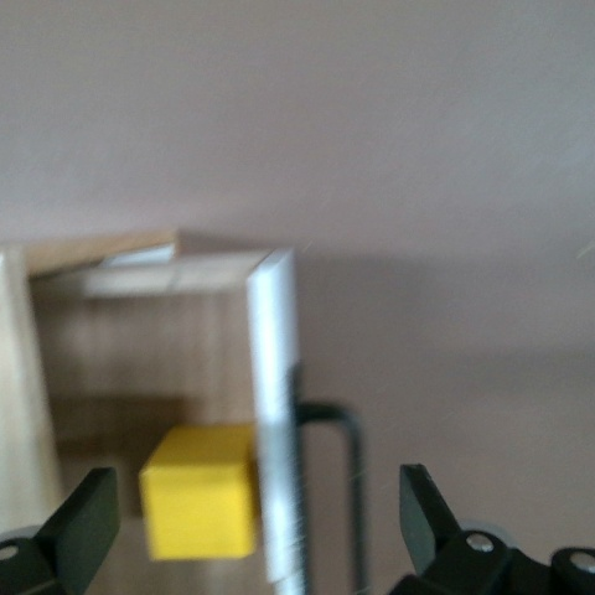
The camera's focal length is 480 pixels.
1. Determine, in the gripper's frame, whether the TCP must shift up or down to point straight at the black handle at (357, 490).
Down
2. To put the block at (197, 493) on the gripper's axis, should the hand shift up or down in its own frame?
Down
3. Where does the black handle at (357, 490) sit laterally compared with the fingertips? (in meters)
Right: 0.050 m
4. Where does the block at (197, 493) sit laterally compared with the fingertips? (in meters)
Left: 0.035 m
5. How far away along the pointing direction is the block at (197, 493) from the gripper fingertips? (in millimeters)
72 mm
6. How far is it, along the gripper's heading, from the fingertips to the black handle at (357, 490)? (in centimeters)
10.4 cm
